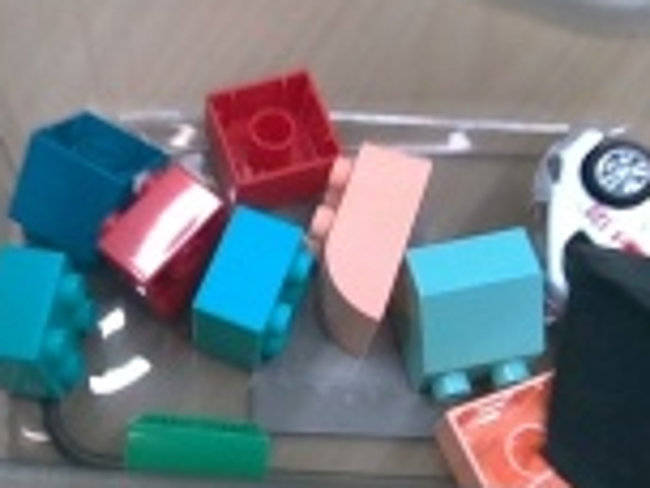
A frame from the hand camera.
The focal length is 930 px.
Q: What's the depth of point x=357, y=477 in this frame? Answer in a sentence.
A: That's 258 mm.
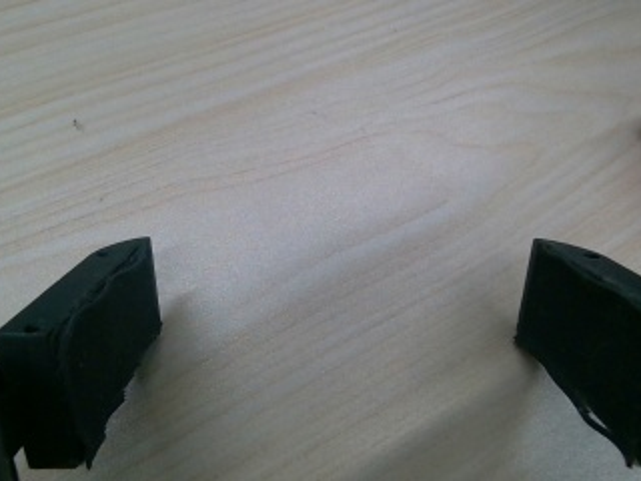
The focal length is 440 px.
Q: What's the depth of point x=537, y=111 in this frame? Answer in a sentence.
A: That's 134 mm.
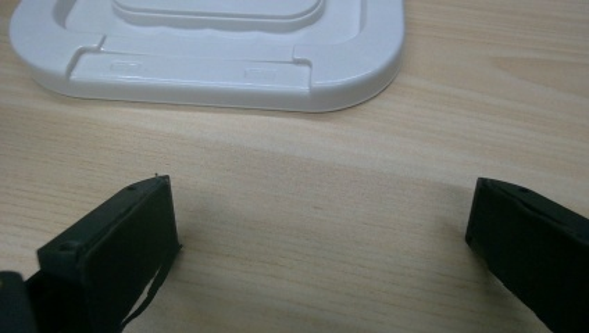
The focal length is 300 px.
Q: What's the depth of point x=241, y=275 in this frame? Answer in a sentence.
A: That's 93 mm.
